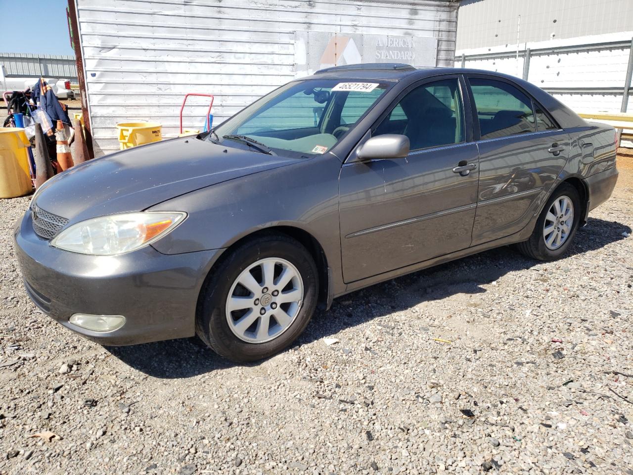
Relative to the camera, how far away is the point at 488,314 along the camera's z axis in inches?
146

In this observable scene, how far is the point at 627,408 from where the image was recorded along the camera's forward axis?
2.67m

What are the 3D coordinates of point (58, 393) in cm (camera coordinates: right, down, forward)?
(-138, 83, 274)

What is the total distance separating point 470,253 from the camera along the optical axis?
13.3 ft

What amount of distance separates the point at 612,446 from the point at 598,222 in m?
4.23

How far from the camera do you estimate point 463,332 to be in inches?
136

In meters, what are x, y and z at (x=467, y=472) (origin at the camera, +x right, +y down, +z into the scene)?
(0.66, 1.03, 2.25)

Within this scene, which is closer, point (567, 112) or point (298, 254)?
point (298, 254)

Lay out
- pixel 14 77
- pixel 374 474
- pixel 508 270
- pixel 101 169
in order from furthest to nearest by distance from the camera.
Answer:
pixel 14 77
pixel 508 270
pixel 101 169
pixel 374 474

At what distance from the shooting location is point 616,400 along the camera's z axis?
2.74 meters

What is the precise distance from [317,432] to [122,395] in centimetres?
107

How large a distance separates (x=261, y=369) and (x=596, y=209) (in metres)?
5.57

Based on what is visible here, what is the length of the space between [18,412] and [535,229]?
4.03m

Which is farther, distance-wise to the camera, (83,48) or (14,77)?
(14,77)

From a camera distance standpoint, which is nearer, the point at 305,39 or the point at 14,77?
the point at 305,39

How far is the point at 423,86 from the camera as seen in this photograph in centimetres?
369

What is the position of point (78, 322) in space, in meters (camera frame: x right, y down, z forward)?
(-1.24, 0.44, 2.69)

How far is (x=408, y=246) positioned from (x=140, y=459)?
212 centimetres

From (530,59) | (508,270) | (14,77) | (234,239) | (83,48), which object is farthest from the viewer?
(14,77)

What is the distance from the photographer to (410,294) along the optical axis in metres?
4.02

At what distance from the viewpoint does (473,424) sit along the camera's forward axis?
255 cm

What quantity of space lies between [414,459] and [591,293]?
2482 mm

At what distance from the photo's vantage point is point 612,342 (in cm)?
332
